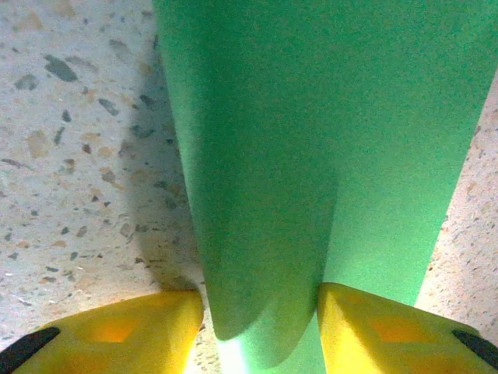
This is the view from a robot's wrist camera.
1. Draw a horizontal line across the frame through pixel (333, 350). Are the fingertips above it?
Yes
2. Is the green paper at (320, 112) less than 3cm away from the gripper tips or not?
No
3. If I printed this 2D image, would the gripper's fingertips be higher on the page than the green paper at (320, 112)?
No
